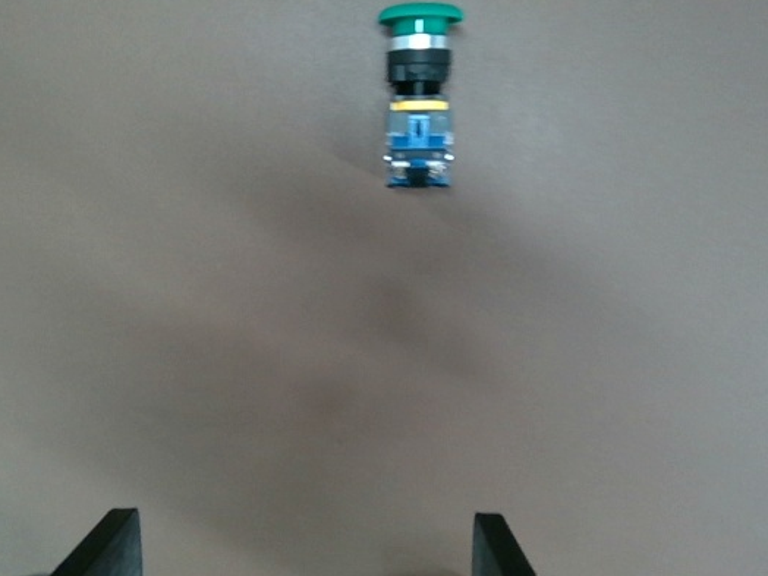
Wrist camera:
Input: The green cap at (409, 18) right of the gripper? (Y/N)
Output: Y.
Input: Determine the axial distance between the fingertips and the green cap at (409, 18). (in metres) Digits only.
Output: 0.101
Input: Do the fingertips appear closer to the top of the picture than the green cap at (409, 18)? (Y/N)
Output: N.
